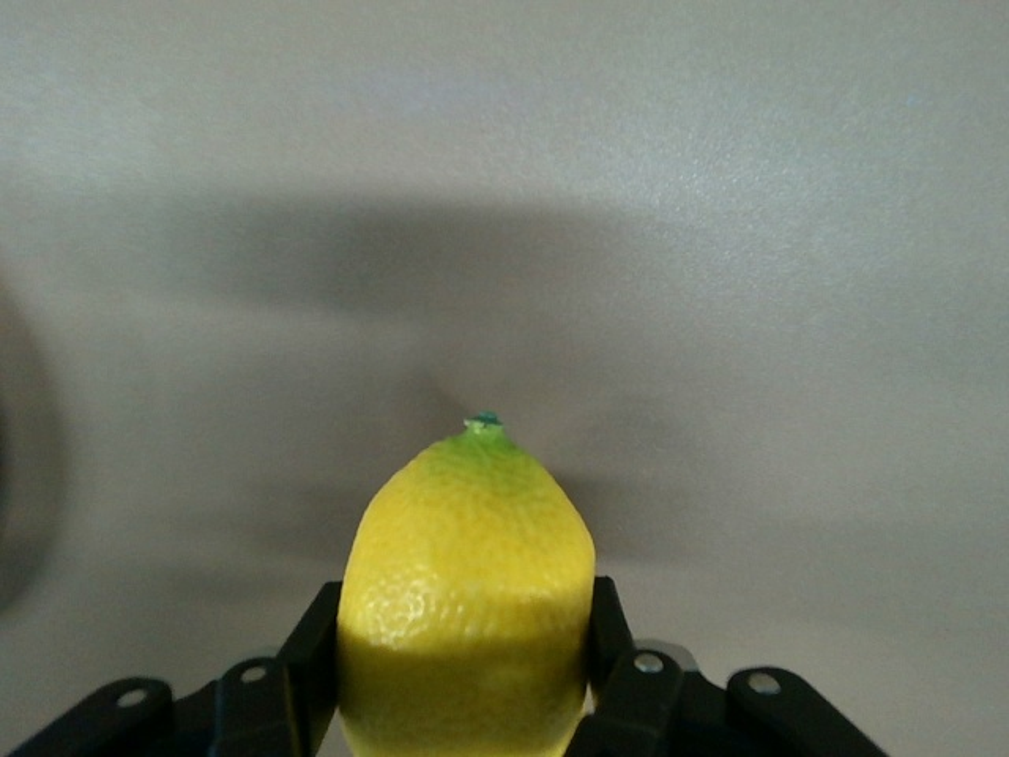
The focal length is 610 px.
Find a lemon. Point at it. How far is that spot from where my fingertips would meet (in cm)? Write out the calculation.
Where the fingertips would meet: pixel (467, 603), depth ≈ 16.4 cm
Lemon: pixel (467, 595), depth ≈ 11.3 cm
Forward = object depth - fingertip depth = 11.3 - 16.4 = -5.1 cm
Right of the fingertips ≈ 0.3 cm
Down from the fingertips ≈ -2.0 cm
Total distance = √(forward² + right² + down²) = √((-5.1)² + 0.3² + (-2.0)²) = 5.5 cm
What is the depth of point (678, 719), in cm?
10.2
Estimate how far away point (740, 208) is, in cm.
17.5
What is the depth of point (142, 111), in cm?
18.5
